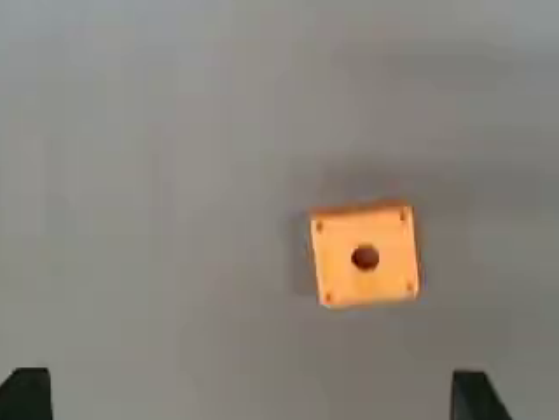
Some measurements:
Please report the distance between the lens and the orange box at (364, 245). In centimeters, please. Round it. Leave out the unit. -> 52
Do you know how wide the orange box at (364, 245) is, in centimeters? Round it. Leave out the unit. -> 8
